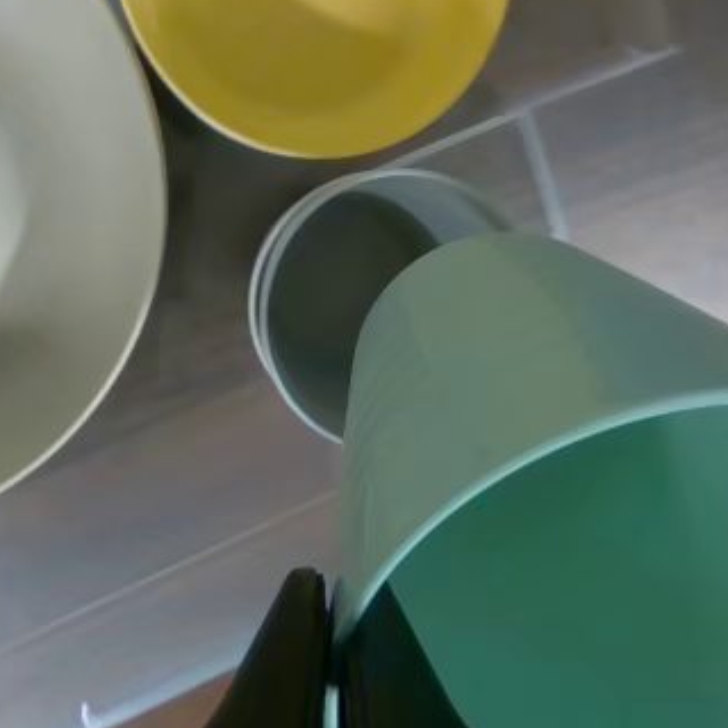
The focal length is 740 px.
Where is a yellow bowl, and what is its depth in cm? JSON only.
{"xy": [312, 35], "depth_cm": 25.8}
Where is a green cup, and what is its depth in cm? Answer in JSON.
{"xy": [688, 549], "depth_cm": 14.2}
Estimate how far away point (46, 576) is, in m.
0.309
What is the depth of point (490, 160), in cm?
31.1
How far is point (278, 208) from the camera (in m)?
0.296
